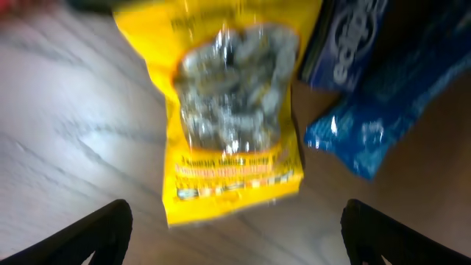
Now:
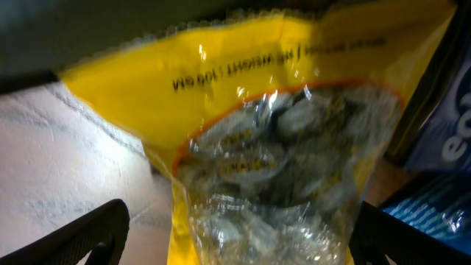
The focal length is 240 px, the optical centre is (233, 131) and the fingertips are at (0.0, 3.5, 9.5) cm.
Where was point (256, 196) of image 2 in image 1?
[222, 101]
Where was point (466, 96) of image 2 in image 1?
[340, 37]
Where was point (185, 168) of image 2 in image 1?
[177, 84]
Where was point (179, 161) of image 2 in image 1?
[173, 78]
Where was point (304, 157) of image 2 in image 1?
[250, 75]
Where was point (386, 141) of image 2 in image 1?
[296, 64]
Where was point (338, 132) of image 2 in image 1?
[267, 58]
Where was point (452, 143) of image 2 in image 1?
[339, 69]
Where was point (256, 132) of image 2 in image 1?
[219, 55]
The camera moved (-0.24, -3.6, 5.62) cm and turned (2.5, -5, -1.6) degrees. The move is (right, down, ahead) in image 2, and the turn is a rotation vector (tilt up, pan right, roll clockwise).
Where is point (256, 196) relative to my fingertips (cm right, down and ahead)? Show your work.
Same point in image 1: (222, 101)
Lens distortion: small
Corrected for the turn = (222, 101) rotated by (-2.5, 5, 1.6) degrees = (244, 112)
Parallax in y = 112 - 196 = -84 px
Pixels from centre = 112 - 131 = -19 px
Depth = (focal length × move down - pixels from centre × move ahead) / parallax = (240 × (-3.6) - (-19) × 5.62) / (-84) = (-864 - (-106.78)) / (-84) = -757.22 / (-84) = 9.0 cm
Right of the camera = (x - centre x) × depth / focal length = (256 - 233) × 9.0 / 240 = 0.9 cm
Down from the camera = (y - centre y) × depth / focal length = (196 - 131) × 9.0 / 240 = 2.4 cm
Offset = (right, down, depth) - fingertips = (0.9, 2.4, 9.0) - (0.0, 3.5, 9.5) = (0.9, -1.1, -0.5) cm
Would closing now pinch that exact spot? maybe
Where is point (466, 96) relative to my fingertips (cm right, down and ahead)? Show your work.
Same point in image 1: (340, 37)
Lens distortion: small
Corrected for the turn = (340, 37) rotated by (-2.5, 5, 1.6) degrees = (367, 48)
Parallax in x = 367 - 466 = -99 px
Pixels from centre = 367 - 233 = 134 px
Depth = (focal length × move right - pixels from centre × move ahead) / parallax = (240 × (-0.24) - 134 × 5.62) / (-99) = (-57.6 - 753.08) / (-99) = -810.68 / (-99) = 8.2 cm
Right of the camera = (x - centre x) × depth / focal length = (466 - 233) × 8.2 / 240 = 8.0 cm
Down from the camera = (y - centre y) × depth / focal length = (96 - 131) × 8.2 / 240 = -1.2 cm
Offset = (right, down, depth) - fingertips = (8.0, -1.2, 8.2) - (0.0, 3.5, 9.5) = (8.0, -4.7, -1.3) cm
Would closing now pinch that exact spot? no
